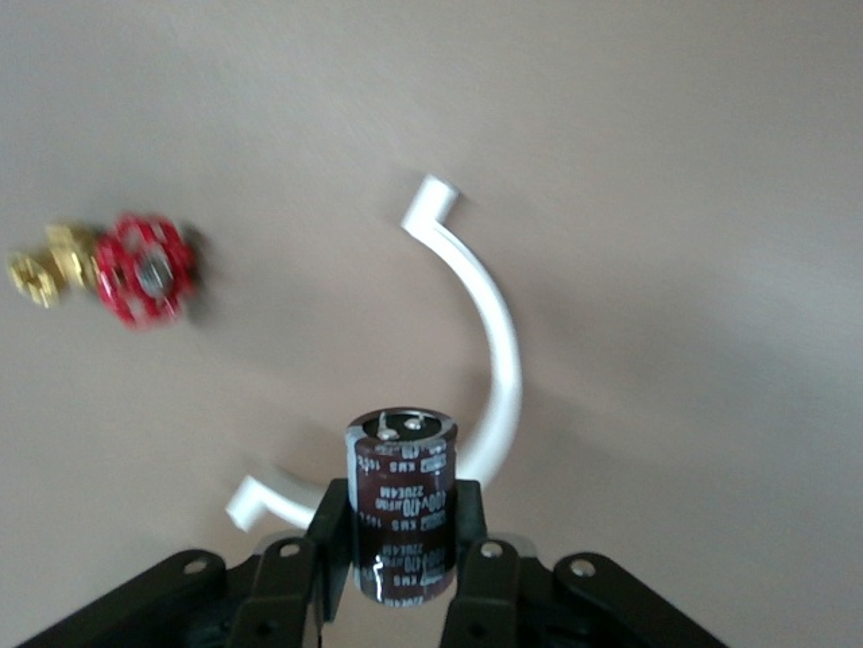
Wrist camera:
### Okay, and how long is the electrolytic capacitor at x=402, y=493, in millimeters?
52

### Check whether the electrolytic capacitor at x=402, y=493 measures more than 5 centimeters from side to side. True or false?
False

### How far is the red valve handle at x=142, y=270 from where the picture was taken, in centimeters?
22.5

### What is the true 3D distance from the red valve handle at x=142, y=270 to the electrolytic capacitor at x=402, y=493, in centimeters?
16.7

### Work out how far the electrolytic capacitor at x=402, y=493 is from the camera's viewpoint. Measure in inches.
5.1

